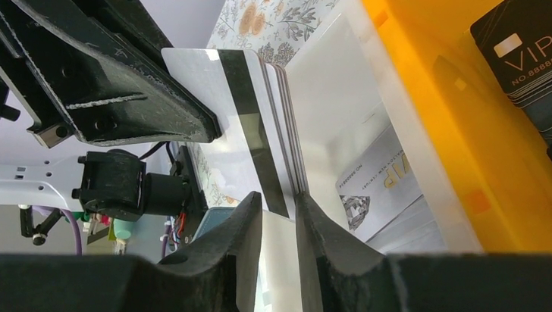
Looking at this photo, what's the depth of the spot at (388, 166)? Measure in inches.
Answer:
8.3 inches
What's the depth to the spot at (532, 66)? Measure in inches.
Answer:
5.8 inches
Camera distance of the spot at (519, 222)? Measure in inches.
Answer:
3.7 inches
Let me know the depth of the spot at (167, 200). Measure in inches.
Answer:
19.0 inches
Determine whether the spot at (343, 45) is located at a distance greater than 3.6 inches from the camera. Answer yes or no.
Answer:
yes
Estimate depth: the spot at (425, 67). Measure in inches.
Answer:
4.8 inches
